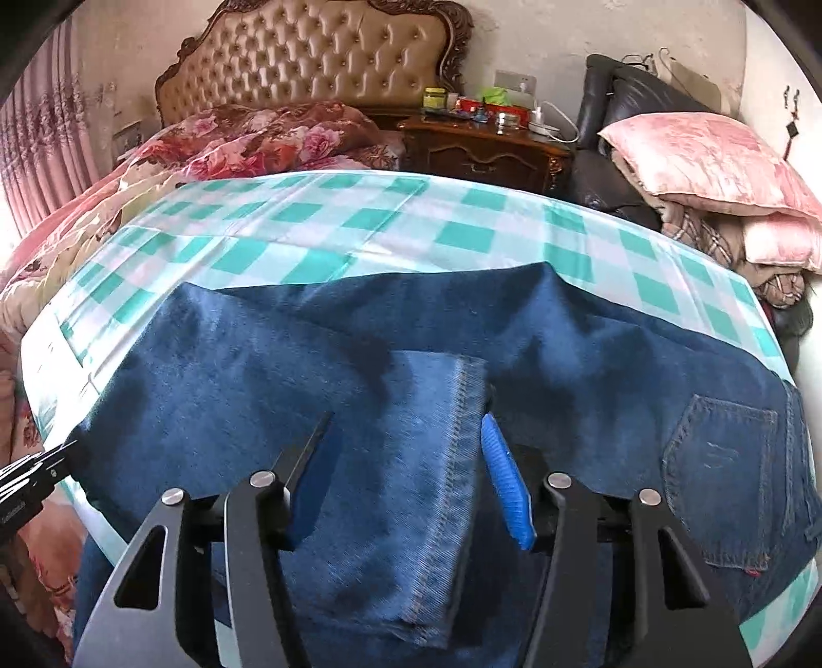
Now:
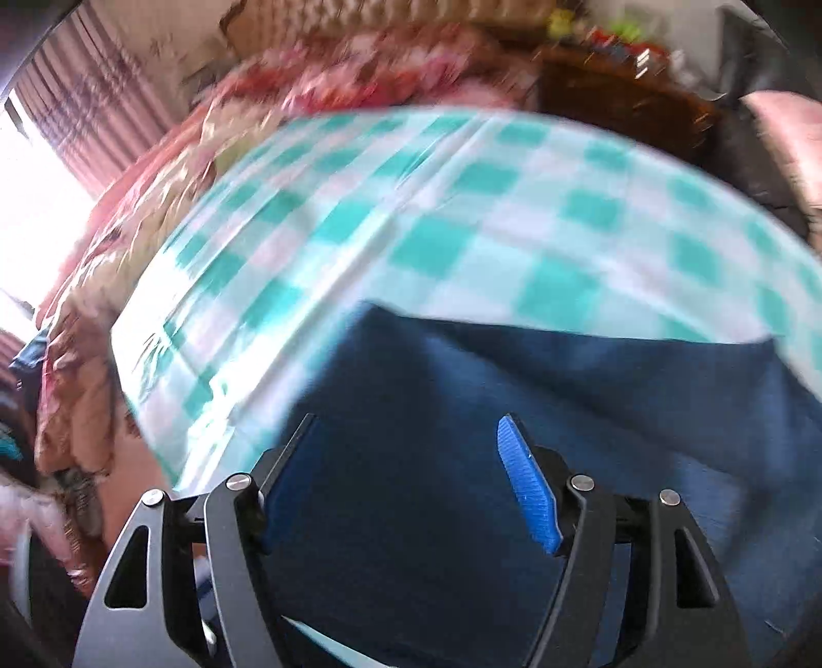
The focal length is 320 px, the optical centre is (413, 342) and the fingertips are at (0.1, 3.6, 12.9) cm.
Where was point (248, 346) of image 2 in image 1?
[112, 331]
